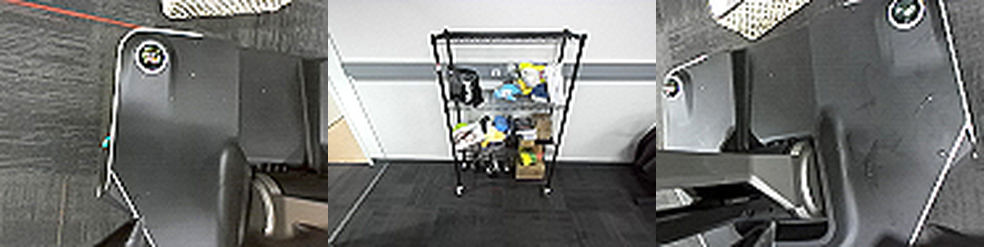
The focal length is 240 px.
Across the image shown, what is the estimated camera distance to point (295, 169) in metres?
0.484

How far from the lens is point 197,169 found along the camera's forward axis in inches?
16.28

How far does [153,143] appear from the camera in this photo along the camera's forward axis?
40.1 cm

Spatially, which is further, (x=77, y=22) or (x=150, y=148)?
(x=77, y=22)

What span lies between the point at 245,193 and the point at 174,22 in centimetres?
52.4

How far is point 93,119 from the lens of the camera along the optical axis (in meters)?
0.653

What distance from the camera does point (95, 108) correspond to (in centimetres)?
65.4

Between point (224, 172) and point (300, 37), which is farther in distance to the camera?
point (300, 37)

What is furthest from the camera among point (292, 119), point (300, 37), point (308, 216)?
point (300, 37)

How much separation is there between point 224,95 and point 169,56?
124 mm

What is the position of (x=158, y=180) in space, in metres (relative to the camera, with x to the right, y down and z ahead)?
(-0.009, 0.096, 0.398)

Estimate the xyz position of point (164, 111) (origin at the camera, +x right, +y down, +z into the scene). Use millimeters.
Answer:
(0, -20, 409)

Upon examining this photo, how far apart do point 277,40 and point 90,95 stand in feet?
2.039

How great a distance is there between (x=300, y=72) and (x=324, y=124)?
0.133 metres

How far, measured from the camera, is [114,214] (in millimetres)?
681

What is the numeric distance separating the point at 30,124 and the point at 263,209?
1.900ft

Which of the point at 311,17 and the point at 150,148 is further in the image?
the point at 311,17

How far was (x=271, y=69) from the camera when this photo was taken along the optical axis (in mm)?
516

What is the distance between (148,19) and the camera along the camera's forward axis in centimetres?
67.5

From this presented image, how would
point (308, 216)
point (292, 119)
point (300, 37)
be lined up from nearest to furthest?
point (308, 216)
point (292, 119)
point (300, 37)

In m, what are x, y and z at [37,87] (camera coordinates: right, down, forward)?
(-0.323, -0.091, 0.618)

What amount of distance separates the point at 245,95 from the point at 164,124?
0.196 metres

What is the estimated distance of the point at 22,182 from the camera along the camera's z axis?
620mm
